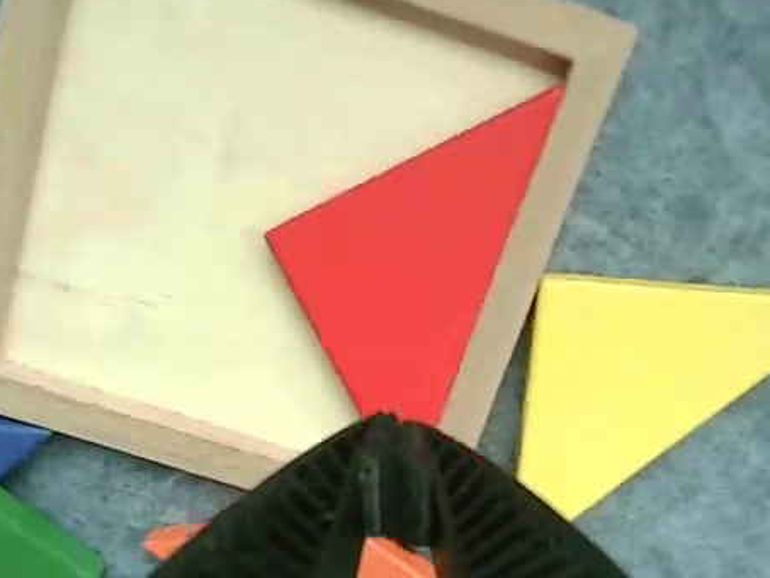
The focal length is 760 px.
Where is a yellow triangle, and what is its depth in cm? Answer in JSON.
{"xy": [651, 362], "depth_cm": 16.7}
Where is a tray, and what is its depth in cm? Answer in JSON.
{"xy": [5, 140], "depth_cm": 15.9}
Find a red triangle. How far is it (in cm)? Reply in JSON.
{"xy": [415, 267], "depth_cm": 16.2}
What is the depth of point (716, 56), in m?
0.159
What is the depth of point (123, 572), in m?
0.192
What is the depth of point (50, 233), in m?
0.169
